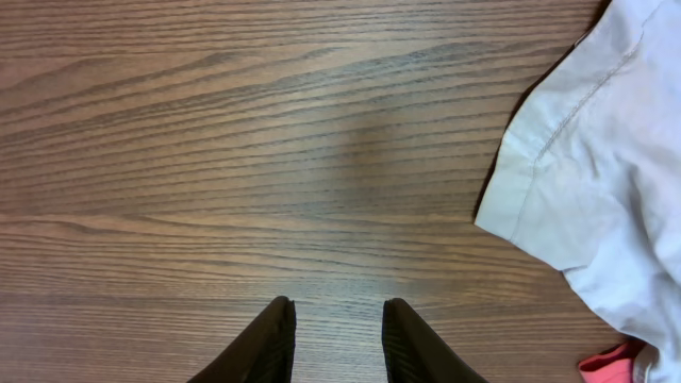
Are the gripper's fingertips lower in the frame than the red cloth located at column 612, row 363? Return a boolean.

False

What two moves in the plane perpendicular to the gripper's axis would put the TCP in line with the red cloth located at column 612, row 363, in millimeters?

209 millimeters to the right; 158 millimeters down

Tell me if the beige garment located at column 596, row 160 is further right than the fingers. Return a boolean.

True

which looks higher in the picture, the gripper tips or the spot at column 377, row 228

The spot at column 377, row 228

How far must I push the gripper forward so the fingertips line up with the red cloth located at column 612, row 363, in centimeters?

Approx. 11.3 centimeters

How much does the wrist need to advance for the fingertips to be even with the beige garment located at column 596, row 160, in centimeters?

Approx. 13.1 centimeters

